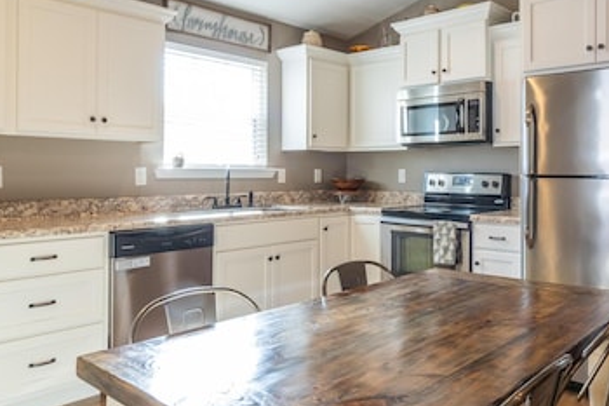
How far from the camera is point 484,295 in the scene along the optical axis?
1.77 metres

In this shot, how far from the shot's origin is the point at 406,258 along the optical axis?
3.69 m

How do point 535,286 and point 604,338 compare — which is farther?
point 535,286

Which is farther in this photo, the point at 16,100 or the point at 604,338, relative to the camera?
the point at 16,100

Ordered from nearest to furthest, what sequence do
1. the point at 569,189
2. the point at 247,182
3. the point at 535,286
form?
the point at 535,286 < the point at 569,189 < the point at 247,182

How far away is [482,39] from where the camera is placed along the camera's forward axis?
3.57 meters

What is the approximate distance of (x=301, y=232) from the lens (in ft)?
12.4

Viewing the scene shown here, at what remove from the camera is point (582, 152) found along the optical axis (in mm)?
2664

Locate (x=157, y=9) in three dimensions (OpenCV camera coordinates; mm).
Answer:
(-860, -1155, 3383)

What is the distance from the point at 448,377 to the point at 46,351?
2.27m

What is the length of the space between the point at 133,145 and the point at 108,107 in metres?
0.43

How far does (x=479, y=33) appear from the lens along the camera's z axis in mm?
3586

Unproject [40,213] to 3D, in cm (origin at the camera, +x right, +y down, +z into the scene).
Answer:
(-146, 6, 325)

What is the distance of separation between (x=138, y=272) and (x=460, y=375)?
86.5 inches

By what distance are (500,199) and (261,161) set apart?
1870mm

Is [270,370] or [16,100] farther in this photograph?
[16,100]

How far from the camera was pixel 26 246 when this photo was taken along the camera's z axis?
8.67 feet

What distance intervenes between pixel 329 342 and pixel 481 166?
3.03 meters

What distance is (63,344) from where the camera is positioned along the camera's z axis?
9.14 ft

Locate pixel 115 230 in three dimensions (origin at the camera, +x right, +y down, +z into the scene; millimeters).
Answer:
(-933, 141, 2866)

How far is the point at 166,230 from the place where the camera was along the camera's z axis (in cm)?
303

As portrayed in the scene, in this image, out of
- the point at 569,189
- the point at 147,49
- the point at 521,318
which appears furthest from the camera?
the point at 147,49

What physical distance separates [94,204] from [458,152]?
102 inches
